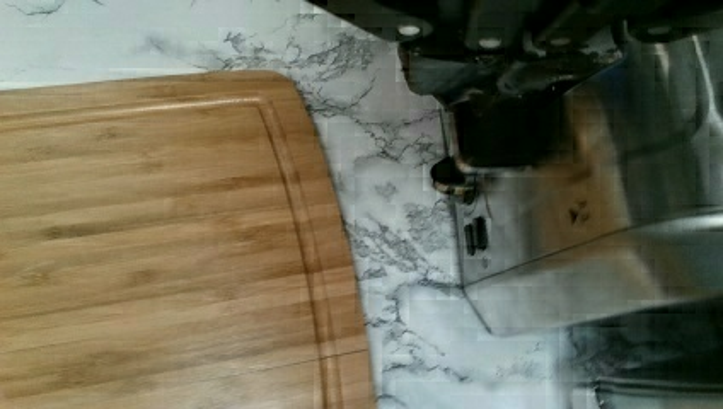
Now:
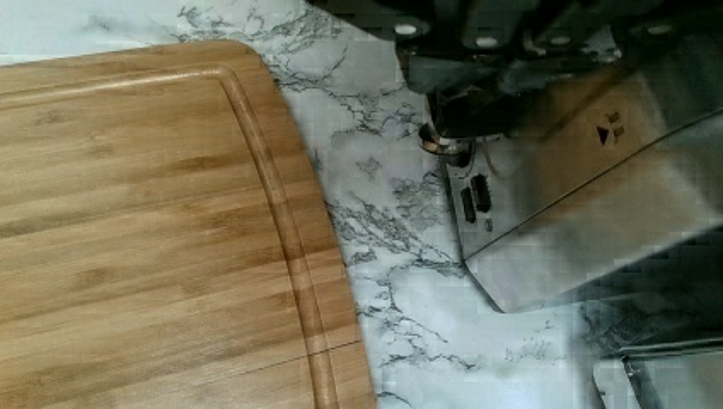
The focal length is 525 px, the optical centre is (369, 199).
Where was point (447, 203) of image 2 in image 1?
[454, 230]
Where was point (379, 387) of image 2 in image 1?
[380, 390]
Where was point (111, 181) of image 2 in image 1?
[160, 194]
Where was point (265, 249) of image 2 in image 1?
[288, 263]
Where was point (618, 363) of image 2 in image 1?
[591, 392]
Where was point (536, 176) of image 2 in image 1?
[524, 232]
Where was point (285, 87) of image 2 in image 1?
[316, 113]
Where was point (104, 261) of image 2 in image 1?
[151, 264]
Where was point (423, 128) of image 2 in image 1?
[435, 168]
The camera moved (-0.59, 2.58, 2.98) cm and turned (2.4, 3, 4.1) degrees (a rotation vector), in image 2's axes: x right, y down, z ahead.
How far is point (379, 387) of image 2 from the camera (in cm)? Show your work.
In image 1: (380, 390)
Lens distortion: small
Corrected for the turn = (380, 390) rotated by (-2.4, -3, -4.1) degrees = (367, 415)
Disparity in y = 415 − 387 = 28 px
Pixels from centre = 415 − 199 = 216 px
Depth = (focal length × move down − pixels from centre × move ahead) ÷ disparity = (525 × 2.58 − 216 × 2.98) ÷ 28 = (1354.5 − 643.68) ÷ 28 = 710.82 ÷ 28 = 25.4 cm
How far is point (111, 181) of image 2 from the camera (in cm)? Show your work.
In image 1: (160, 194)
Lens distortion: small
Corrected for the turn = (160, 194) rotated by (-2.4, -3, -4.1) degrees = (128, 232)
Disparity in y = 232 − 181 = 51 px
Pixels from centre = 232 − 199 = 33 px
Depth = (focal length × move down − pixels from centre × move ahead) ÷ disparity = (525 × 2.58 − 33 × 2.98) ÷ 51 = (1354.5 − 98.34) ÷ 51 = 1256.16 ÷ 51 = 24.6 cm
